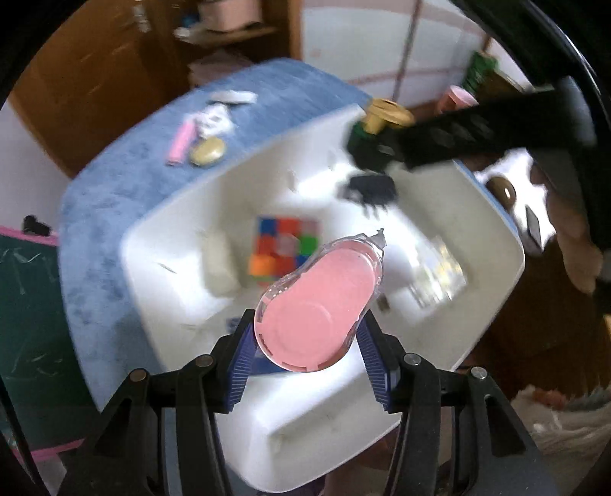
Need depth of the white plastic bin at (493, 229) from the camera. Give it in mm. Roughly 181 mm.
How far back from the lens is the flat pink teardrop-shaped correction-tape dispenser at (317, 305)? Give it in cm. 10.1 cm from the camera.
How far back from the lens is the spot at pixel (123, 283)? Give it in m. Around 0.227 m.
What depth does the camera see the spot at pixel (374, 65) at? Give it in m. Roughly 0.854 m from the viewpoint.
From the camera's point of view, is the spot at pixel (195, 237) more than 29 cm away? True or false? false
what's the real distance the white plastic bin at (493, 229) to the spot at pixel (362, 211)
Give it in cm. They're about 14.9 cm apart.
